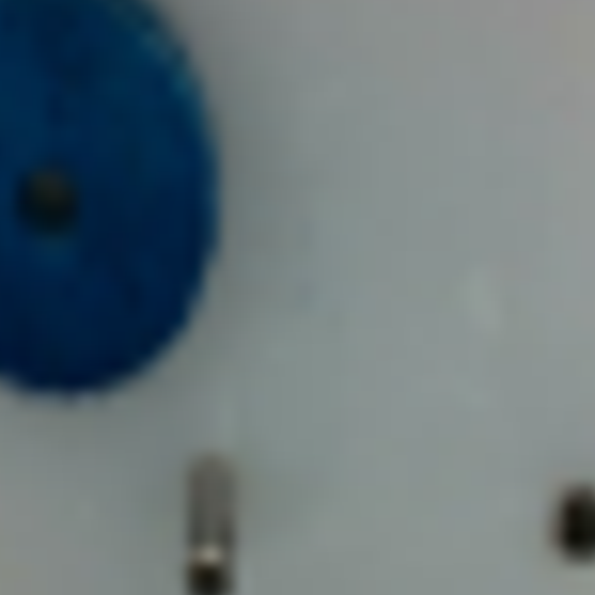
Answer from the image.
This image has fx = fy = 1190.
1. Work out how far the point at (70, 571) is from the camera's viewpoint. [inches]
14 inches
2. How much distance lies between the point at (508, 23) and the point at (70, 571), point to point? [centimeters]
21 centimeters
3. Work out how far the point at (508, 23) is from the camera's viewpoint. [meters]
0.29 meters
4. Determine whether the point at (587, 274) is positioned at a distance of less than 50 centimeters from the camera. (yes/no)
Yes
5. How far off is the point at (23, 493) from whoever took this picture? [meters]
0.35 meters
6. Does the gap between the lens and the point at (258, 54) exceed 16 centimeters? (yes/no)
Yes
